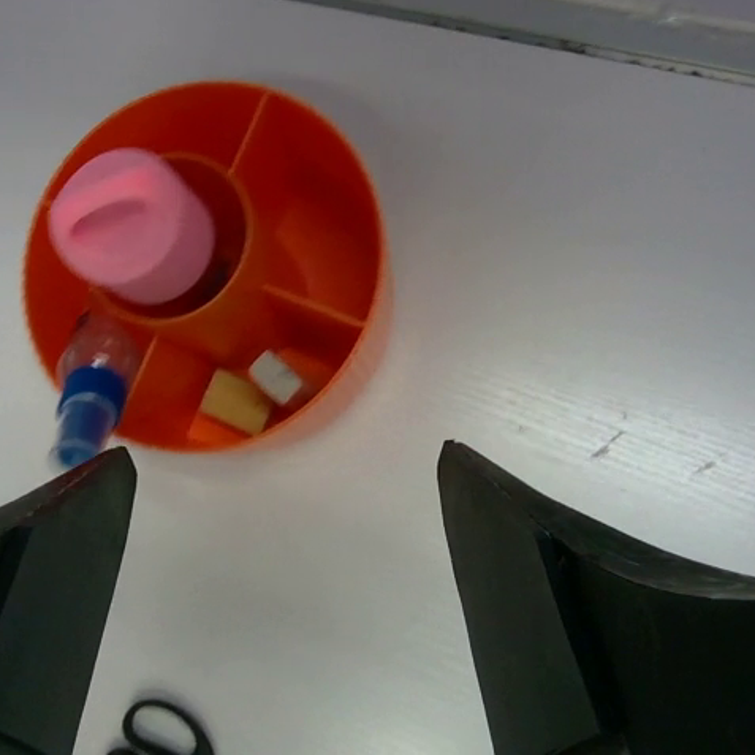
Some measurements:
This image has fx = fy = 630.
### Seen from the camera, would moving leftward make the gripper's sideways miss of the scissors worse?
no

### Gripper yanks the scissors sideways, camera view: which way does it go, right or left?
right

